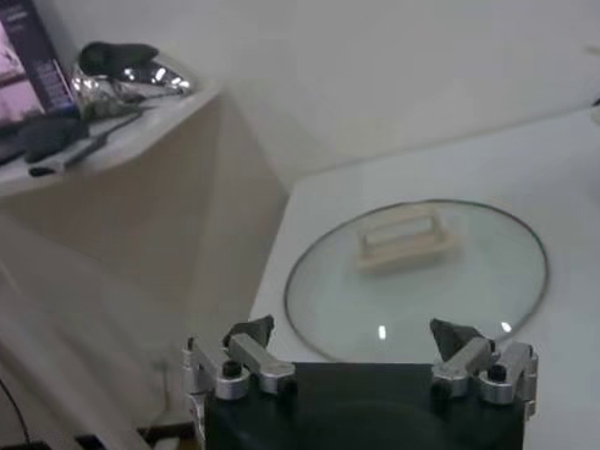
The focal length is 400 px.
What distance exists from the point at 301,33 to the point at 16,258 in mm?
824

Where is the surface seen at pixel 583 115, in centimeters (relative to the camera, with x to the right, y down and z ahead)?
(46.3, -17.9, 61.2)

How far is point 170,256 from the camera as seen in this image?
922 mm

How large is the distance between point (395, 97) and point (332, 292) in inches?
15.69

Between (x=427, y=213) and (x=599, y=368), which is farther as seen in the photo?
(x=427, y=213)

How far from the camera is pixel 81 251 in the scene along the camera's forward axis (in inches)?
37.27

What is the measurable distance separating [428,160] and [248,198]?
0.360m

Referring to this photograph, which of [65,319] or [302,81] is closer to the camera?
[302,81]

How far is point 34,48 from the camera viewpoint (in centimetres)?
69.8

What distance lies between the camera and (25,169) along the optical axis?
49.1 cm

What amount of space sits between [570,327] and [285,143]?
1.833 ft

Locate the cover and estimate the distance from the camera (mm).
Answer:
(414, 281), 416 mm

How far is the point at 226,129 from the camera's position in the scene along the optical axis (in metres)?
0.751

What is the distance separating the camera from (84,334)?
109.4 centimetres

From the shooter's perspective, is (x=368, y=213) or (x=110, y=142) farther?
(x=368, y=213)

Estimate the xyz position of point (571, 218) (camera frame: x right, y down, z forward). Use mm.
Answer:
(302, -8, 418)

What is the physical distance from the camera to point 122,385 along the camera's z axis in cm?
119.3

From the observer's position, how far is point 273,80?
0.696 metres
